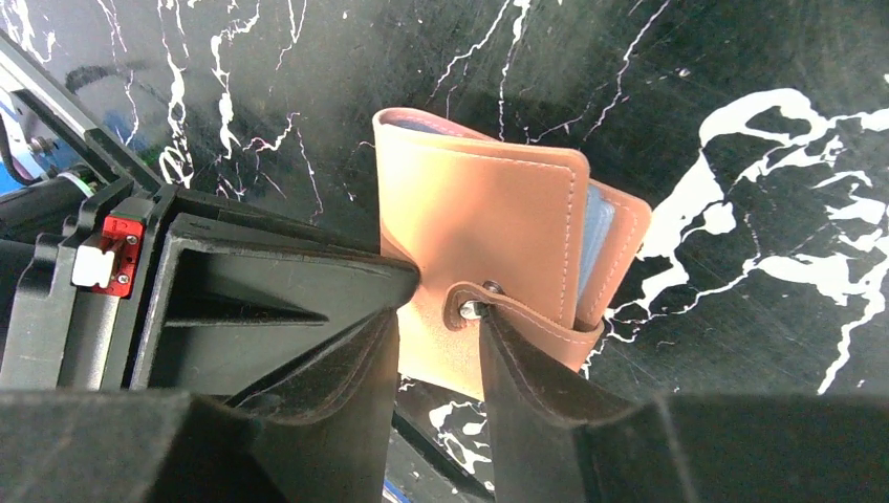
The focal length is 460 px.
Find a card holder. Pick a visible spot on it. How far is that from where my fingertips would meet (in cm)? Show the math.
Where the fingertips would meet: pixel (439, 314), depth ≈ 14.9 cm
Card holder: pixel (485, 219), depth ≈ 12.6 cm
Ahead = object depth - fingertip depth = 12.6 - 14.9 = -2.3 cm
Right of the fingertips ≈ 1.3 cm
Down from the fingertips ≈ -2.9 cm
Straight-line distance = √(ahead² + right² + down²) = √((-2.3)² + 1.3² + (-2.9)²) = 3.9 cm
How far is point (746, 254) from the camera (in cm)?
11.1
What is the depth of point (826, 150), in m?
0.09
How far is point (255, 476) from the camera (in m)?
0.05
